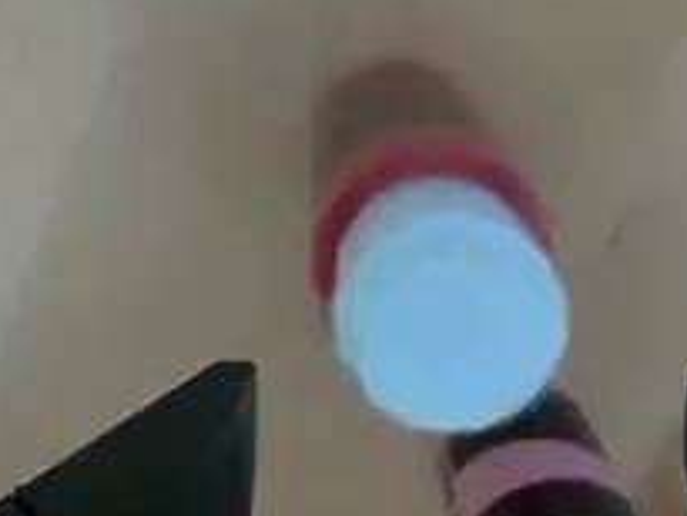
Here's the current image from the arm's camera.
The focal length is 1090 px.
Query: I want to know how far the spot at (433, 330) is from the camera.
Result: about 5.0 inches
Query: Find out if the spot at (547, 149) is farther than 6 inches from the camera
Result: yes
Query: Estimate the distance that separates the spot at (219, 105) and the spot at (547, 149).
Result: about 2.7 inches
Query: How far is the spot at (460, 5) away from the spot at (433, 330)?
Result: about 4.1 inches
